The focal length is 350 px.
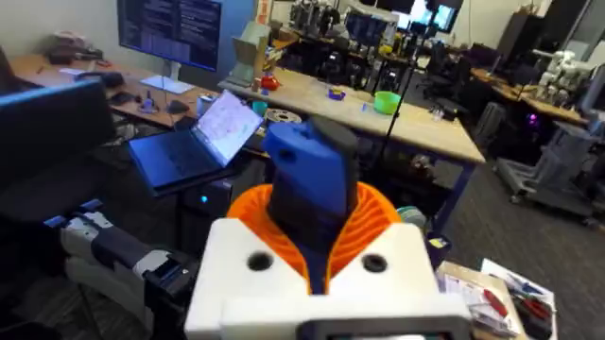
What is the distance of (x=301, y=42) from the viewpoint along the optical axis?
180.79 inches

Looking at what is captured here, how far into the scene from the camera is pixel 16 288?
1.57 m

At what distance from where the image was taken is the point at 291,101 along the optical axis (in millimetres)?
2304

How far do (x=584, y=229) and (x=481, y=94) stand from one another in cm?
233.1

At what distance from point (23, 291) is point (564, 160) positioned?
4.25 metres

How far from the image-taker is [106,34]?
251.1cm

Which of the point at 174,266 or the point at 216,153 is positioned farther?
the point at 216,153

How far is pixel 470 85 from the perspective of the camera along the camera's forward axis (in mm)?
4991

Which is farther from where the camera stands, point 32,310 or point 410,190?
point 410,190

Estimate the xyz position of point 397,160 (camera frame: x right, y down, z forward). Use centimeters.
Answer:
(68.4, -3.8, 260.3)

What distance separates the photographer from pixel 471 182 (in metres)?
3.53

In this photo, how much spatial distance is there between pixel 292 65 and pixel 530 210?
3092 millimetres

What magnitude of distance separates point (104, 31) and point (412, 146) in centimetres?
231.5

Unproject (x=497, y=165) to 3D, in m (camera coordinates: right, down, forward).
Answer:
(2.104, 0.007, 3.806)

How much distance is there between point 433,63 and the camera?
650.4cm

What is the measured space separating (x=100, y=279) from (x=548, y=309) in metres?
1.45

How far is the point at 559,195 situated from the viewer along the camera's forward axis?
11.178ft

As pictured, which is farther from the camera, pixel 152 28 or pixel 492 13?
pixel 492 13

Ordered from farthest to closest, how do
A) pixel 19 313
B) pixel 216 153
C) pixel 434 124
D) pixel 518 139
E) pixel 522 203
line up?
pixel 518 139
pixel 522 203
pixel 434 124
pixel 19 313
pixel 216 153

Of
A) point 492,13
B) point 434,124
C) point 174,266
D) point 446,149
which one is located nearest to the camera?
point 174,266

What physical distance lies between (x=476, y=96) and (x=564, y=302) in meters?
3.37

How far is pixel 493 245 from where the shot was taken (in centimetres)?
262.9

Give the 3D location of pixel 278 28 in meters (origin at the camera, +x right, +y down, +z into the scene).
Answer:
(-0.353, -1.711, 4.331)
